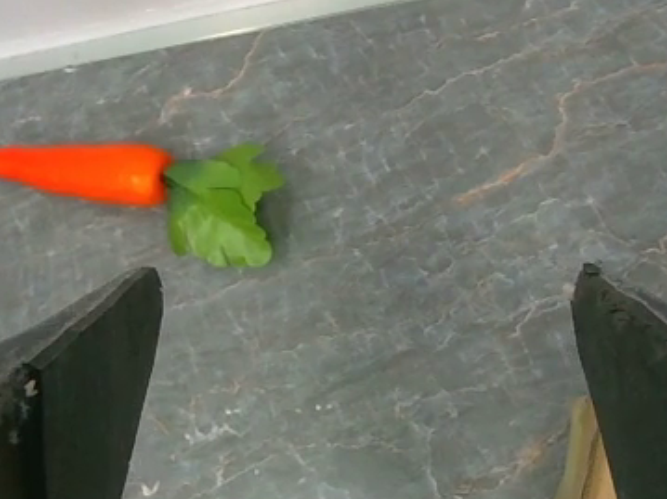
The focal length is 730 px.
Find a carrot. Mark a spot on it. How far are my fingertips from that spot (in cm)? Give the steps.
Where the fingertips would meet: at (364, 286), depth ≈ 14.9 cm
Carrot: at (104, 173), depth ≈ 51.1 cm
Forward = object depth - fingertip depth = 51.1 - 14.9 = 36.2 cm
Right of the fingertips ≈ -18.9 cm
Down from the fingertips ≈ -3.5 cm
Straight-line distance = √(forward² + right² + down²) = √(36.2² + (-18.9)² + (-3.5)²) = 41.0 cm
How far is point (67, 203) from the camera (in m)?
0.550
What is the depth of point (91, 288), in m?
0.523
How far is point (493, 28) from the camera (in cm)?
53.5
